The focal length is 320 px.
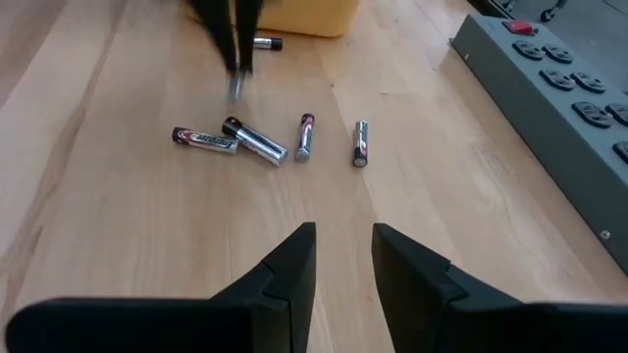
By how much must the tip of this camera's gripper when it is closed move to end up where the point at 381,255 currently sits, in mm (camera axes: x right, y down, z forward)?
(9, 4, -16)

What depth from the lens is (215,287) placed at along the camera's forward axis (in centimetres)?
16.0

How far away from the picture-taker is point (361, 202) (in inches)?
8.39

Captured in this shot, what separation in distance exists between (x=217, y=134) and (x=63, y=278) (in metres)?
0.120

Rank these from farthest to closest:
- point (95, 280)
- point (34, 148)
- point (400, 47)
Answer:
point (400, 47) > point (34, 148) > point (95, 280)

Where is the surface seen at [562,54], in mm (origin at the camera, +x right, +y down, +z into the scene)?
(262, -133, 335)

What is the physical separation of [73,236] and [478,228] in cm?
24.4

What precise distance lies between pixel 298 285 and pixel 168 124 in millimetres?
196

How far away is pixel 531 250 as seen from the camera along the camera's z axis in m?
0.217

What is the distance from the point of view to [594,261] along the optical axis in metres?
0.222

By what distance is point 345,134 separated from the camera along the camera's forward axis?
0.252m

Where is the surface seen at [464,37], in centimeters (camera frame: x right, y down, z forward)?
(17.5, -16.7, 37.3)

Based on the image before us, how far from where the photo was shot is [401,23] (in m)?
0.411

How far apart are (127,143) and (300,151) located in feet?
0.370

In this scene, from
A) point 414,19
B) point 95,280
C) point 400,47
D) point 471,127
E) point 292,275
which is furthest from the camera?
point 414,19

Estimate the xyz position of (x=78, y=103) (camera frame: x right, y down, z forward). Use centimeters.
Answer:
(-16.4, -5.2, 21.7)

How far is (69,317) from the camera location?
1.35 inches

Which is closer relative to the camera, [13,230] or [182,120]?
[13,230]

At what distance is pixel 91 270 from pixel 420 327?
15.7 centimetres

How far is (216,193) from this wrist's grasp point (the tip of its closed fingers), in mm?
112

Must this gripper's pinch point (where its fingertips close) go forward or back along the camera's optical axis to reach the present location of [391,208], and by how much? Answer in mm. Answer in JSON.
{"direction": "forward", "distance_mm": 105}

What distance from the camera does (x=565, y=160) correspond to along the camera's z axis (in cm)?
25.8

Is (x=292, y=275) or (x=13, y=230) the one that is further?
(x=13, y=230)

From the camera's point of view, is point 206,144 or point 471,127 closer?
point 206,144

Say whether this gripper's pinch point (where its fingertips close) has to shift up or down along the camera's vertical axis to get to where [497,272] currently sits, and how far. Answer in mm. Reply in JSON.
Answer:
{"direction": "down", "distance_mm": 40}

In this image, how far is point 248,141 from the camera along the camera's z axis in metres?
0.217

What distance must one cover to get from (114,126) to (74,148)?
27mm
